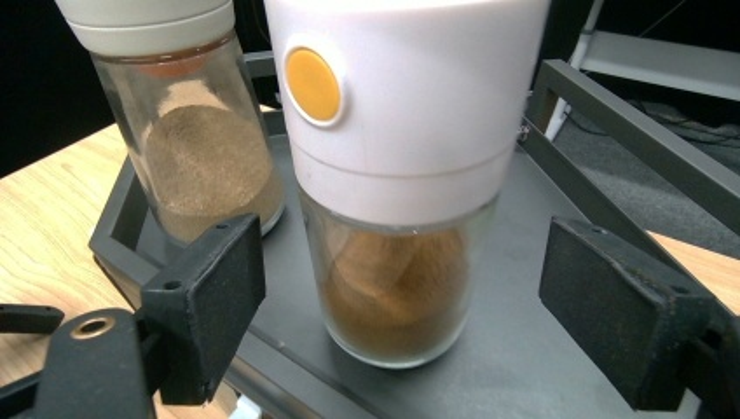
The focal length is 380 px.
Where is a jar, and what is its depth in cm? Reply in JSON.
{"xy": [163, 44], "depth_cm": 14.3}
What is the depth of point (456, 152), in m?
0.089
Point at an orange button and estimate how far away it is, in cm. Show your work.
Position in the image: (311, 79)
Opposite edges: (296, 52), (330, 119)
Span in the image = √((330 - 296)² + (119 - 52)²) = 75 px
True span ≈ 1.6 cm
Depth = focal length × true span / span in the image = 380 × 1.6 / 75 = 8.1 cm
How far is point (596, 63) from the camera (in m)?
1.682
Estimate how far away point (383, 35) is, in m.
0.072
